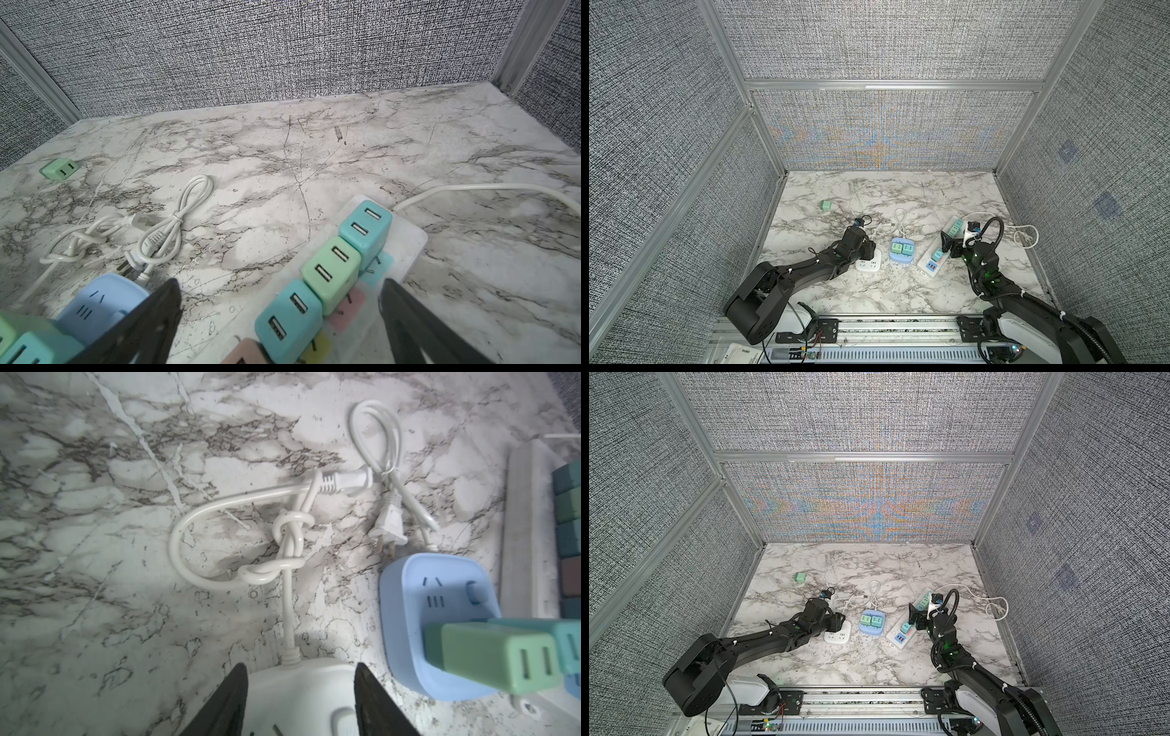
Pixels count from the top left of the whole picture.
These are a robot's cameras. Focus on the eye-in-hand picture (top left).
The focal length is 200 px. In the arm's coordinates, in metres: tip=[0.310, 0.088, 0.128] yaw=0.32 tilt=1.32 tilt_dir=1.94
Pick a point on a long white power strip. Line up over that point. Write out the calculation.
Long white power strip: at (409, 239)
Going straight down, the gripper lands at: (297, 323)
Error right in the image ≈ 0.105 m
Error up in the image ≈ 0.071 m
Image right, in the arm's axes = (cos(yaw), sin(yaw)) = (cos(0.32), sin(0.32)) = (0.949, 0.315)
Image up, in the arm's axes = (-sin(yaw), cos(yaw)) = (-0.315, 0.949)
Move = error right × image right + error up × image up = 0.105 × (0.949, 0.315) + 0.071 × (-0.315, 0.949) = (0.077, 0.100) m
Target = tip + move = (0.310, 0.088) + (0.077, 0.100) = (0.387, 0.188) m
Length of the move = √(0.077² + 0.100²) = 0.126 m
Lined up already (within 0.02 m)? 0.126 ≥ 0.02, so no
